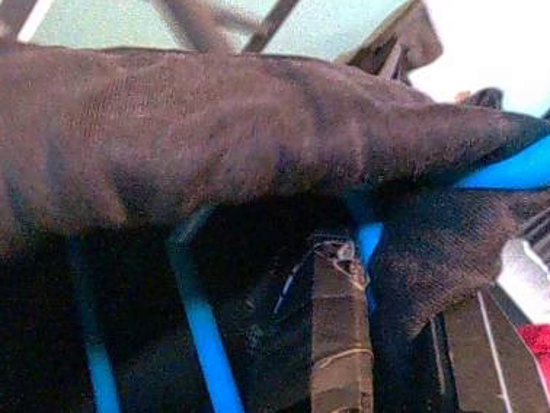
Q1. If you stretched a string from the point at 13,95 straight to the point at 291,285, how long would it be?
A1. 4.9 cm

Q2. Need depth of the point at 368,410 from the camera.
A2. 6.8 cm

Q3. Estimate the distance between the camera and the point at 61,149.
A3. 8.1 cm

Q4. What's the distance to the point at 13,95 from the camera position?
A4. 8.7 cm

